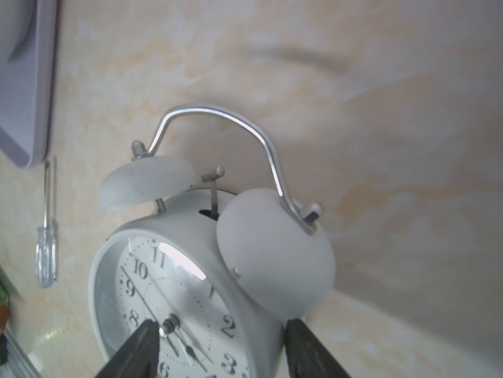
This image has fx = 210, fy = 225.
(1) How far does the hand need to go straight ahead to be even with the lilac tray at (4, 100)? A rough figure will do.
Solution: 19 cm forward.
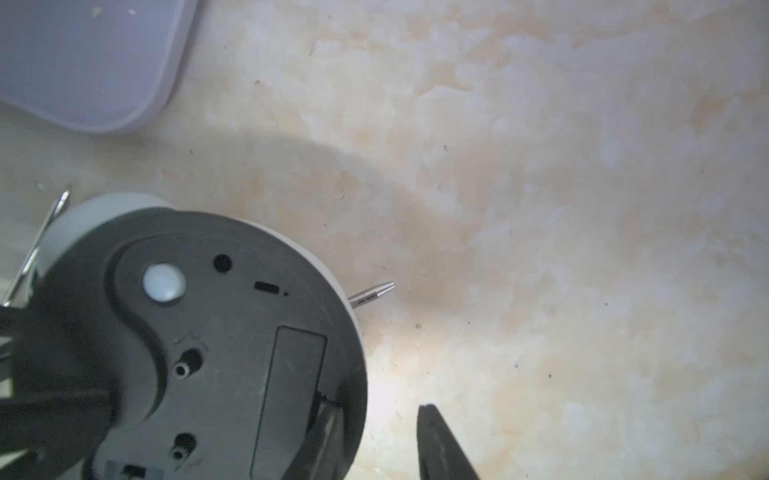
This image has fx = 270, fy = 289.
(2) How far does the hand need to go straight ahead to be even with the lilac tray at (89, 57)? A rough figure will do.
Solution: 8 cm forward.
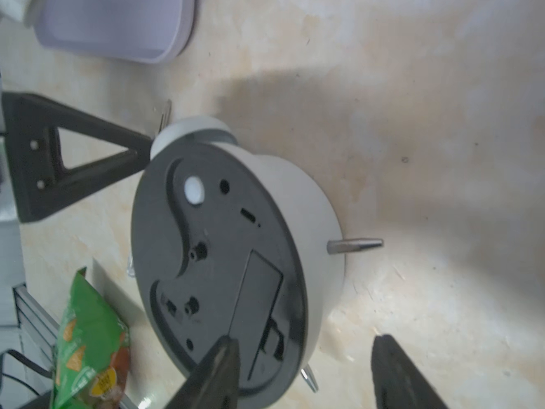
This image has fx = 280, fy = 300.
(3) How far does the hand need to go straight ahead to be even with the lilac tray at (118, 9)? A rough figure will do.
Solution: 20 cm forward.
